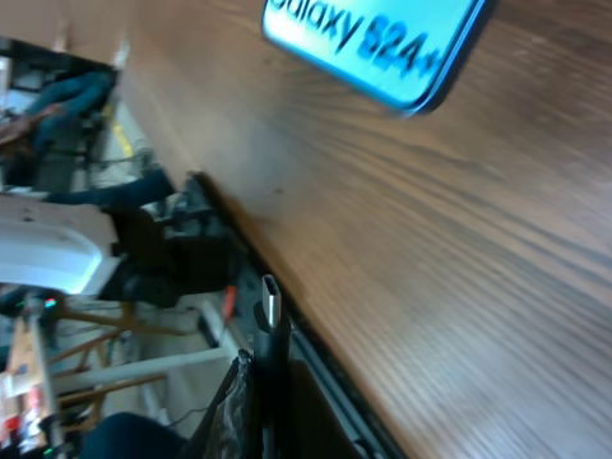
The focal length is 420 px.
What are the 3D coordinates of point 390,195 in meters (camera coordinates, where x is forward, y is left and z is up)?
(0.334, -0.067, 0.027)

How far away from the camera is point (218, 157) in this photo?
0.521 metres

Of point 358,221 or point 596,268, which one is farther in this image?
point 358,221

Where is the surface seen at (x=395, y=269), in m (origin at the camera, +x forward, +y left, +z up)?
(0.329, -0.070, -0.031)

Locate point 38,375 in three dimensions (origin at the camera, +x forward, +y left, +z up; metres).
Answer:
(1.329, 0.895, -0.490)

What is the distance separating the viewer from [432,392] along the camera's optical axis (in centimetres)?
30.5

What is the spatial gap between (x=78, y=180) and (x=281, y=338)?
365.1 cm

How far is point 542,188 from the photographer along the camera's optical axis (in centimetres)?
25.5

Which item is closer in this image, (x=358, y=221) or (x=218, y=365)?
(x=358, y=221)

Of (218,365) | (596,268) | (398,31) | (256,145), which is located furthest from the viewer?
(218,365)

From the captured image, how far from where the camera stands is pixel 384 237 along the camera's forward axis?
337 millimetres

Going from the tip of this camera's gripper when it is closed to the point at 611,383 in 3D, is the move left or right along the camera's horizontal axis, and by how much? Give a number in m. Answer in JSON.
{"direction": "right", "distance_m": 0.170}

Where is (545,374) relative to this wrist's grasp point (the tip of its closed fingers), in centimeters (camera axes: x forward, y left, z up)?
(15.8, -14.8, -5.2)

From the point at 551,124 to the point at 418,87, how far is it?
0.096 meters

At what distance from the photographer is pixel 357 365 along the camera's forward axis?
13.98 inches

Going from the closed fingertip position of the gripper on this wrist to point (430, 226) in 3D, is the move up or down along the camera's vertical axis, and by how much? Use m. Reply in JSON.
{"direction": "up", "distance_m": 0.037}

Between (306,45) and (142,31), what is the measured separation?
457 millimetres

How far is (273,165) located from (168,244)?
0.136 m

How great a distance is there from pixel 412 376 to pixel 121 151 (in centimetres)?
307.4

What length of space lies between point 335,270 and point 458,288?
0.374 ft

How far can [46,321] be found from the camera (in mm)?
1552

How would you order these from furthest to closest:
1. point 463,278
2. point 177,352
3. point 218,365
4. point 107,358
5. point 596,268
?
point 107,358 > point 177,352 > point 218,365 > point 463,278 > point 596,268

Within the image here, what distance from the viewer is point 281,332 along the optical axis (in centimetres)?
8.5

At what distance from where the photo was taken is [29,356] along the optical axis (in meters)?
1.456

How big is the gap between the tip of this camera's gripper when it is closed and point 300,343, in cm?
30.1

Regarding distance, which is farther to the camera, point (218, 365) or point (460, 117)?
point (218, 365)

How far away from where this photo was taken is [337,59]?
371 mm
